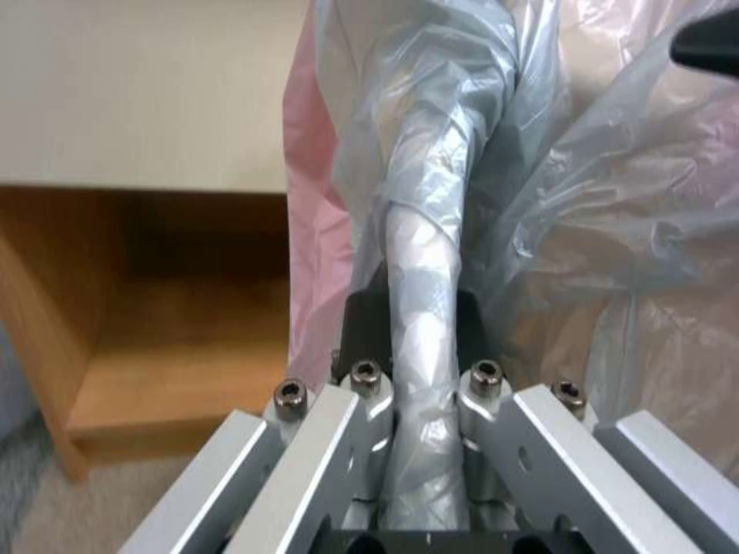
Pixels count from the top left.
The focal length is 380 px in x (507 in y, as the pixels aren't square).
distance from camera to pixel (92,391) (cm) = 40.1
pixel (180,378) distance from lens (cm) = 42.9
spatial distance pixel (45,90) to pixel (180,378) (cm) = 26.5
